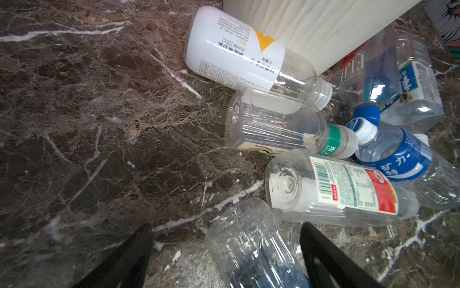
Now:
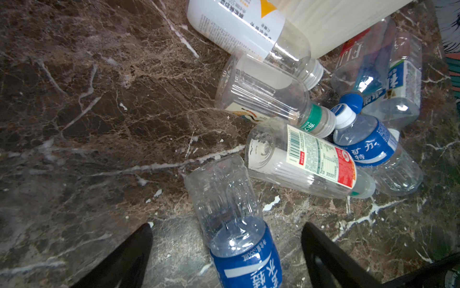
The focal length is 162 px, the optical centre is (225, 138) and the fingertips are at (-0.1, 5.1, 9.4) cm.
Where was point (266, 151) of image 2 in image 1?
[290, 188]
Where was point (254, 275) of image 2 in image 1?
out of view
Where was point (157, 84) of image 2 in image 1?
[163, 134]
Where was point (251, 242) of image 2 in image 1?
out of view
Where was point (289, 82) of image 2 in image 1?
[299, 107]
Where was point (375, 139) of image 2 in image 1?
[406, 151]
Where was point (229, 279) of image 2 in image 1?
out of view
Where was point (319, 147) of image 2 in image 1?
[349, 175]
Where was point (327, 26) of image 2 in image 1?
[329, 45]
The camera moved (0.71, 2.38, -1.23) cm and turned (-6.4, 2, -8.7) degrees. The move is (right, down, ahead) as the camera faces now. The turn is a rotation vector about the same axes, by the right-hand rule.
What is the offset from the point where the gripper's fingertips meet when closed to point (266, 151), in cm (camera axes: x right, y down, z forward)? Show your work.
In image 1: (290, 188)
Lens distortion: small, but non-square pixels can throw off triangulation
Estimated depth ≈ 17.0 cm
Right of the camera ≈ 4.3 cm
Down from the camera ≈ 1.2 cm
From the fingertips = (right, down, depth) - fingertips = (4.3, 1.2, 17.0) - (-0.1, 5.1, 9.4) = (4.4, -3.9, 7.6) cm
If I closed now, would that point be between the fingertips? no
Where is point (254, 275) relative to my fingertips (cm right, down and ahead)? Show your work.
In image 1: out of view, so can't triangulate
Estimated depth ≈ 13.5 cm
Right of the camera ≈ 2.4 cm
Down from the camera ≈ 10.7 cm
From the fingertips = (right, down, depth) - fingertips = (2.4, 10.7, 13.5) - (-0.1, 5.1, 9.4) = (2.5, 5.6, 4.1) cm
If I closed now, would that point be between the fingertips? no
